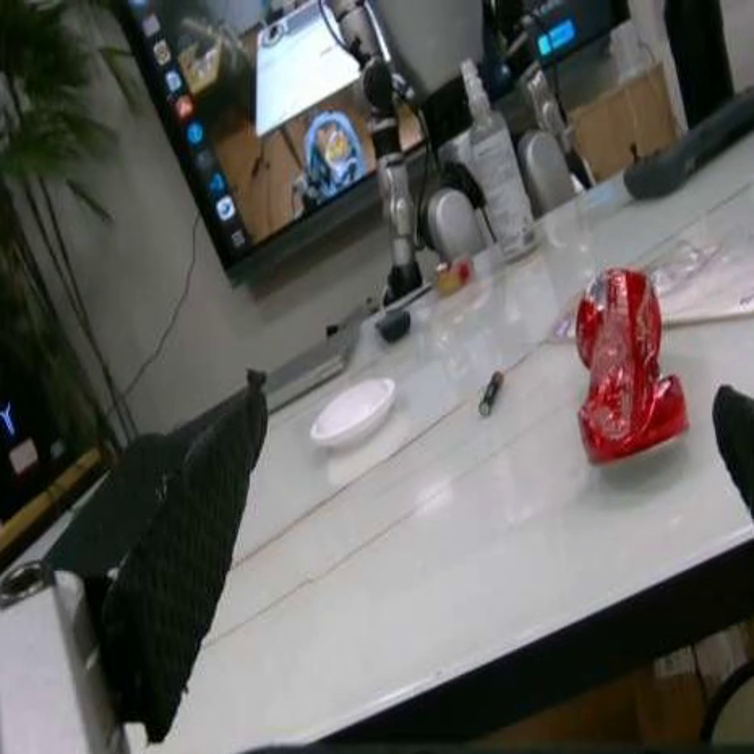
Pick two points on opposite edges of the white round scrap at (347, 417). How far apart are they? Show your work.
True size ≈ 9.2 cm
Endpoints: (312, 435), (395, 394)
Size in pixels = sqrt((395 - 312)^2 + (435 - 394)^2) = 93 px
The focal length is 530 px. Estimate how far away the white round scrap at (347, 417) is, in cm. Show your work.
Distance from the camera = focal length * true size / size in pixels = 530 * 9.2 / 93 = 52.4 cm
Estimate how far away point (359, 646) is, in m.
0.288
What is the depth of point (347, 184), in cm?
236.0
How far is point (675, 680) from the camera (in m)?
0.859
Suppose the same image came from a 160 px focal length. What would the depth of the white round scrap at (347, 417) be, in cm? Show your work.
Distance from the camera = focal length * true size / size in pixels = 160 * 9.2 / 93 = 15.8 cm
